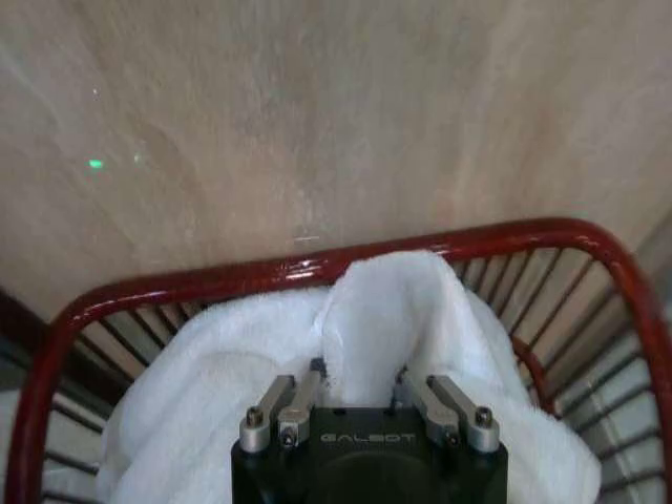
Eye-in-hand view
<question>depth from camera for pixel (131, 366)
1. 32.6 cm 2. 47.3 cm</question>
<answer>1</answer>
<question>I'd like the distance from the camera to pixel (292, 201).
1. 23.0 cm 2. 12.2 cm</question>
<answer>1</answer>
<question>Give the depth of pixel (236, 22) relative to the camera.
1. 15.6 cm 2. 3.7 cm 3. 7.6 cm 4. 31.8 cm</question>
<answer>1</answer>
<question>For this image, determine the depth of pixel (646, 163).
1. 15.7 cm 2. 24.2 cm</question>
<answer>2</answer>
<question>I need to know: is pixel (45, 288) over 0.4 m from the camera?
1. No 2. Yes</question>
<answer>1</answer>
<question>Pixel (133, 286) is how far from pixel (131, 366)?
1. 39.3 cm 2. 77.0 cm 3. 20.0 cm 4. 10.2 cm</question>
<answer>4</answer>
